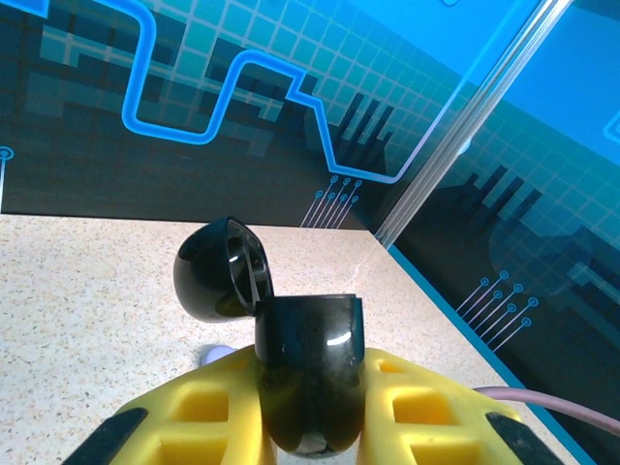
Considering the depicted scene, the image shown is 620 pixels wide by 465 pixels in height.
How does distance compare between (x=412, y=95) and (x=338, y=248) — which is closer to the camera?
(x=412, y=95)

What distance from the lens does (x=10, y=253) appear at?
1.409ft

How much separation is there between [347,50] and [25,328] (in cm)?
54.8

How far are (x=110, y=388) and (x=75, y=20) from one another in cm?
37.6

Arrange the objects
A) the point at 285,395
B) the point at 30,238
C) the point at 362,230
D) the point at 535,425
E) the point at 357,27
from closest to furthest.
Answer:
the point at 285,395, the point at 30,238, the point at 357,27, the point at 535,425, the point at 362,230

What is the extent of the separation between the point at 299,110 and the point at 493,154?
1.483ft

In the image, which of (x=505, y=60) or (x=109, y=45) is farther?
(x=505, y=60)

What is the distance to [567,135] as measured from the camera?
70.0 centimetres

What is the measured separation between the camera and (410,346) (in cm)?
65.3

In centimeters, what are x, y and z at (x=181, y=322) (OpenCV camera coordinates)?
(-16.0, 11.2, 46.8)

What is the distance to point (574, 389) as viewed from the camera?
684 millimetres

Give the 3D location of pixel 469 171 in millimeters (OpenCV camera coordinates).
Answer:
(356, -134, 838)

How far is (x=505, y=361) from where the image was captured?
30.45 inches

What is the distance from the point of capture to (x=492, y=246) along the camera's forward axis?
798mm

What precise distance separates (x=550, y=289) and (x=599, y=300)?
3.00 inches

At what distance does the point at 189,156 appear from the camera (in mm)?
558

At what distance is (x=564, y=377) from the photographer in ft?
2.282

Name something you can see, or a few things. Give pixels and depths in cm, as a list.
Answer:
- black charging case (310,372): 6.5 cm
